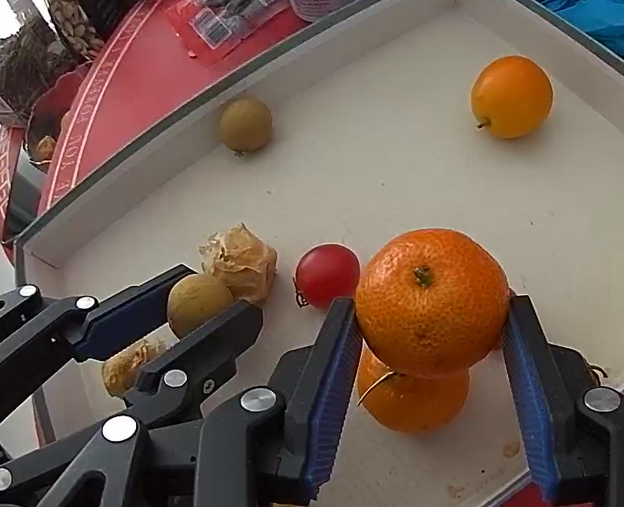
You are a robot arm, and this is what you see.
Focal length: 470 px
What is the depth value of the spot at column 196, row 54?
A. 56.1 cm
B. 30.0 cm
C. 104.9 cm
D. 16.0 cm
B
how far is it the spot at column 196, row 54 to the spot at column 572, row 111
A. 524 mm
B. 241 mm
B
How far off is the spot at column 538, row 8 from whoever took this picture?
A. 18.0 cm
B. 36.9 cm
A
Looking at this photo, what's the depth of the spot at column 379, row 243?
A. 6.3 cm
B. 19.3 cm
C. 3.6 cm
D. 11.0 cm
B
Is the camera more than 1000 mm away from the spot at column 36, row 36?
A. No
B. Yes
A
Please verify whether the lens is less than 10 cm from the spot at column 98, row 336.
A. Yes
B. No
B
